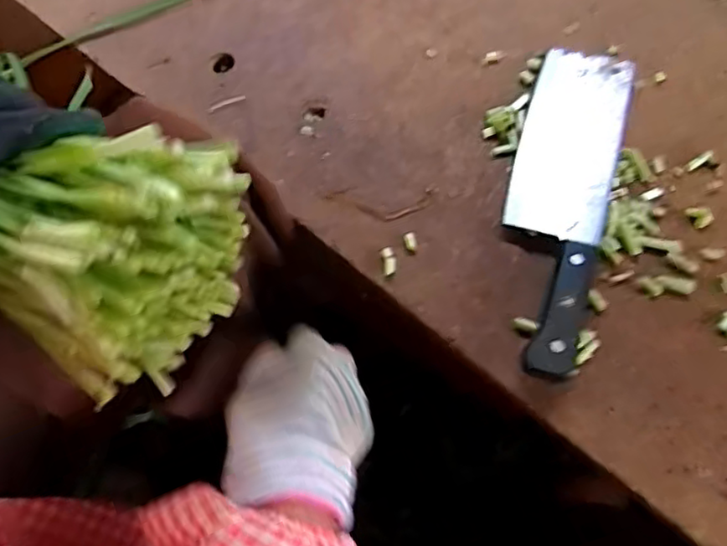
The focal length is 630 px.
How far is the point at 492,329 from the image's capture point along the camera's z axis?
0.430 metres

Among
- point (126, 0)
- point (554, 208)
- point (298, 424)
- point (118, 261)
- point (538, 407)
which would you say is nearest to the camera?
point (118, 261)

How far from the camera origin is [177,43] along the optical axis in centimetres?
54.5

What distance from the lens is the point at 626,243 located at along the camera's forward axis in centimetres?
44.4

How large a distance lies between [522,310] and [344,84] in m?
0.236

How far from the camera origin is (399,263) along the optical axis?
44.8 cm

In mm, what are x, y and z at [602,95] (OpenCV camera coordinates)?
(186, -138, 492)

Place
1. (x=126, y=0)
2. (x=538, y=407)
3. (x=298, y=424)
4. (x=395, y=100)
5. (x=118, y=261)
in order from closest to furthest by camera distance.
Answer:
(x=118, y=261) → (x=298, y=424) → (x=538, y=407) → (x=395, y=100) → (x=126, y=0)

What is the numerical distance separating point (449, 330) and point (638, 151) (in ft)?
0.656

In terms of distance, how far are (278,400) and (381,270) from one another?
134 mm

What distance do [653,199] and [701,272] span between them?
0.062m

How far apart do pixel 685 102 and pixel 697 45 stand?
0.068 meters

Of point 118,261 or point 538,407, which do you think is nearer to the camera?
point 118,261

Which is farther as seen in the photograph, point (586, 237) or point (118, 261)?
point (586, 237)

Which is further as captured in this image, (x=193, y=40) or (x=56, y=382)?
(x=193, y=40)

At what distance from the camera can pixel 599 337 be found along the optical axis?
0.423 metres

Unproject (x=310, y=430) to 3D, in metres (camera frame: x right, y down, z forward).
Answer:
(-0.028, 0.084, 0.336)

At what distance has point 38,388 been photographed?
363mm

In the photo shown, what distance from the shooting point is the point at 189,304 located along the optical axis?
0.309 meters

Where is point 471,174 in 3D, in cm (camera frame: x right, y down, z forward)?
(8.1, -7.4, 47.7)

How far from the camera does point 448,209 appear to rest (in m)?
0.466

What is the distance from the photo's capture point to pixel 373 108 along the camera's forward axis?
0.509 meters

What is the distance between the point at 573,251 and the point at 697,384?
116 mm
